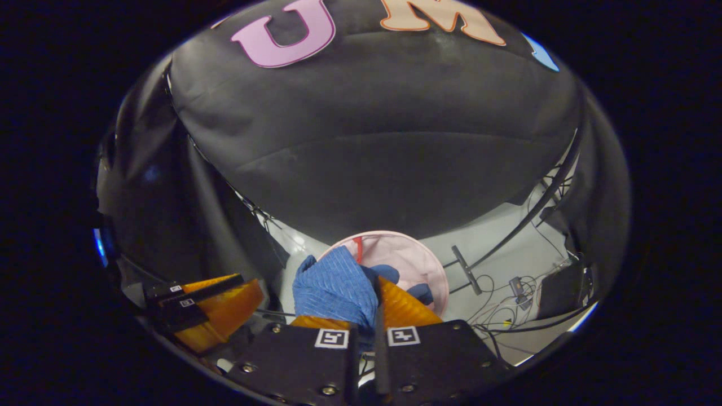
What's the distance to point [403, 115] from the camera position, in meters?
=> about 0.387 m
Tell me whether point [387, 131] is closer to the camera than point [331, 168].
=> yes
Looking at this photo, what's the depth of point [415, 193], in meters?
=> about 0.620 m
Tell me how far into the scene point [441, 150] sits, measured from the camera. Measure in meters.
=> about 0.458 m
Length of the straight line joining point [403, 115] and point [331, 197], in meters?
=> about 0.406 m
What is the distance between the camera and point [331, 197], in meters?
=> about 0.655 m
